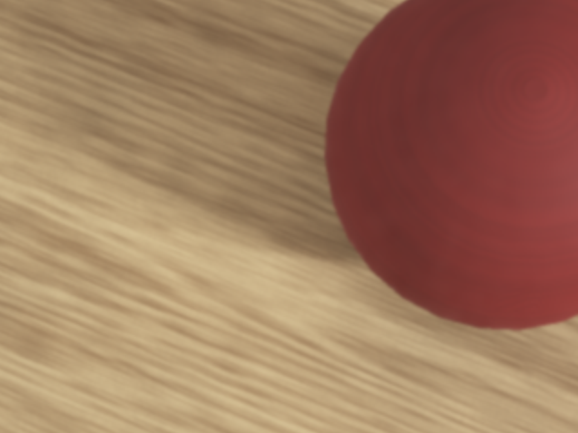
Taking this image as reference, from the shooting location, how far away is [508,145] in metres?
0.136

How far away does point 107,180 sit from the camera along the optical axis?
0.683 feet

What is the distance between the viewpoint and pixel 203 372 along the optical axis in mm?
198

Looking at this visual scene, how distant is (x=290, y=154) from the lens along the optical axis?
0.206m

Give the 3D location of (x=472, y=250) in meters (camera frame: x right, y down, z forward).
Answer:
(0.029, 0.005, 0.143)

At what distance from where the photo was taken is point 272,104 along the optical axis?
20.9 cm

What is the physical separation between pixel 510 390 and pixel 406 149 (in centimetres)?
7.4

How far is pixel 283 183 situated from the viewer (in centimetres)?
20.5

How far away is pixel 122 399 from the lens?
198 mm

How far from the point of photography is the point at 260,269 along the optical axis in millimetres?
202

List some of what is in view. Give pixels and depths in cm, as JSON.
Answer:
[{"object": "ball", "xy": [508, 149], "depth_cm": 13.6}]

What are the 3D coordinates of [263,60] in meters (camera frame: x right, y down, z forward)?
(-0.006, -0.037, 0.211)
